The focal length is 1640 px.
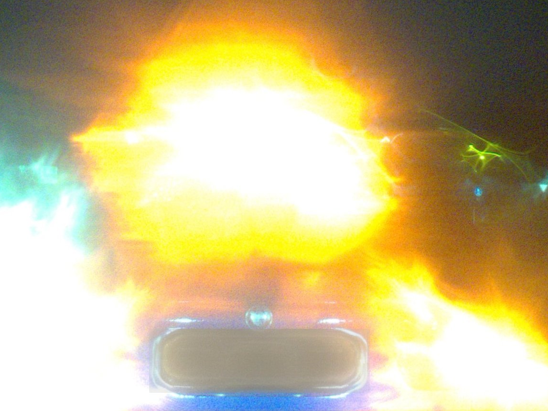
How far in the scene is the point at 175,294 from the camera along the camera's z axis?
208 inches

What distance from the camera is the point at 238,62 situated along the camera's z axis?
17.3ft

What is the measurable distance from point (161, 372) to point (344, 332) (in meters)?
0.60

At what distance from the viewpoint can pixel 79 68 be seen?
5348 mm

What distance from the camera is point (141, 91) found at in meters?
5.25

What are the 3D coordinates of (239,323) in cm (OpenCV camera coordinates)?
(-11, 38, 528)

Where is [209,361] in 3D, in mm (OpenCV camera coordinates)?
(-206, 496, 5241)

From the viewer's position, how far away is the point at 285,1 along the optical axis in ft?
17.2

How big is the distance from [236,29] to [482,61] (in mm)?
819

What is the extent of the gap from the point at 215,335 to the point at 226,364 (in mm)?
108

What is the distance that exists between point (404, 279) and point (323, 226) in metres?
0.32

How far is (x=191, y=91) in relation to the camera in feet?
17.8

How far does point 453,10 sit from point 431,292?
0.90m

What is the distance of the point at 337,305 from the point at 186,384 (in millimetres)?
549

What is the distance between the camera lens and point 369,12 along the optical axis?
5276 mm

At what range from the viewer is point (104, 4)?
5.29 m

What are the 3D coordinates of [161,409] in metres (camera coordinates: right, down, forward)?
(-0.36, 0.65, 5.26)

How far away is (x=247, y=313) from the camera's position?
5.29 metres
